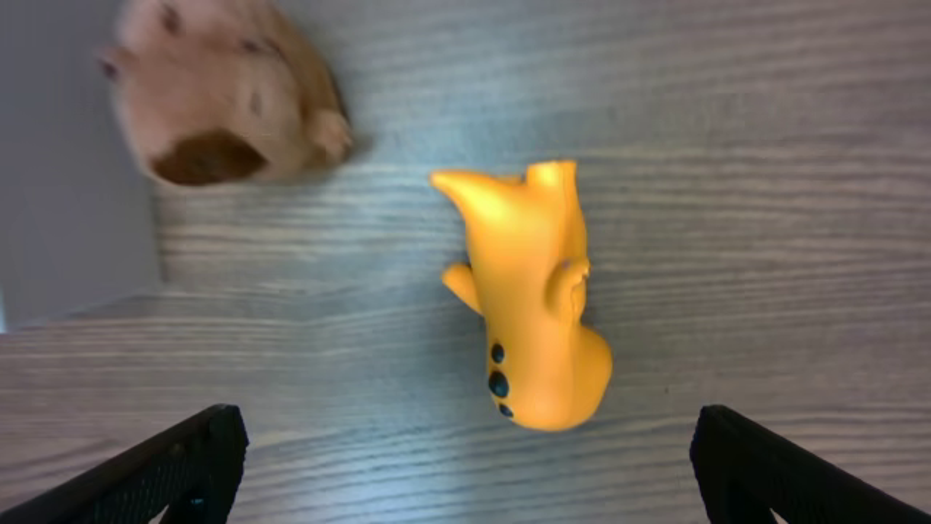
Question: If the gripper slid straight sideways into the brown plush animal, which side of the brown plush animal, as the camera sees it, would take the hit, left or right? Return JSON.
Answer: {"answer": "right"}

Question: Answer false or true: in the wrist camera view, the gripper is to the right of the brown plush animal. Return JSON.
Answer: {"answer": "true"}

